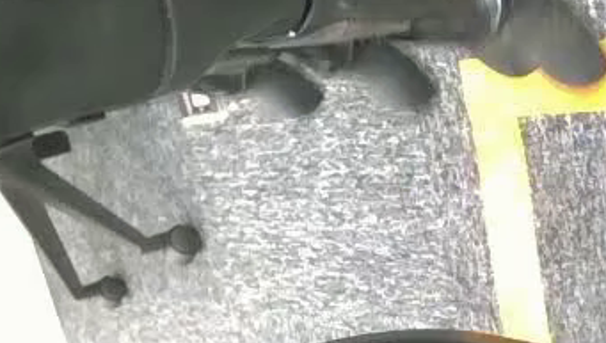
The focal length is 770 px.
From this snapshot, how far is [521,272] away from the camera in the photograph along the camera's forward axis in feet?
1.822

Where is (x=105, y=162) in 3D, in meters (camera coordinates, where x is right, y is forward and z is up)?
(-0.194, 0.814, 0.006)

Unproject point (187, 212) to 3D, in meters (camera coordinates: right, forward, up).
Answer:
(-0.107, 0.761, -0.041)

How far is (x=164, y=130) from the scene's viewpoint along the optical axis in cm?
74.9

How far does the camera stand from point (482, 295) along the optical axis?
579 millimetres

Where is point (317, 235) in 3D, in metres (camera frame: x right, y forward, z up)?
(0.014, 0.668, -0.056)

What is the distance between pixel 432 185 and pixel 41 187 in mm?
397

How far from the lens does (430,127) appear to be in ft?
1.877

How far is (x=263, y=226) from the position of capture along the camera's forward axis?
27.77 inches

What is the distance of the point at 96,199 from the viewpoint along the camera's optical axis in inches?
31.45

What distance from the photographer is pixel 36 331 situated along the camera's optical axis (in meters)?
0.969

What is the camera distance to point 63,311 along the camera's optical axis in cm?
93.9

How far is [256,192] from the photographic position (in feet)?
2.291
